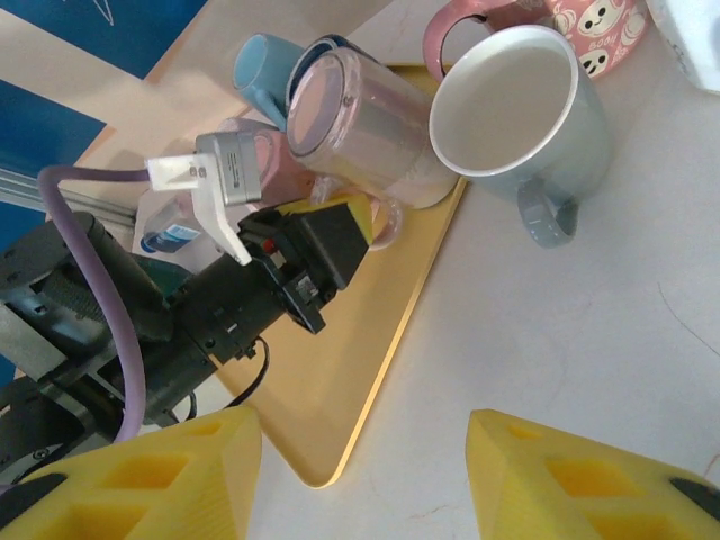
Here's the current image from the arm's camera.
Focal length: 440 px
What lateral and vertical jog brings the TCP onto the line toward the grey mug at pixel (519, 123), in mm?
The alignment correction needed for the grey mug at pixel (519, 123) in the end effector's frame is 80 mm to the right and 38 mm up.

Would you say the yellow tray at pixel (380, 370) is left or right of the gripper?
Aligning the TCP with the yellow tray at pixel (380, 370) requires a shift to the right.

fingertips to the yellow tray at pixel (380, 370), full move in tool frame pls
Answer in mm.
The TCP reaches the yellow tray at pixel (380, 370) after a tool-frame translation of 15 mm to the right, 160 mm down and 213 mm forward.

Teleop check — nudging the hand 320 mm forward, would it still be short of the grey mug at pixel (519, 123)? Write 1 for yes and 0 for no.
0

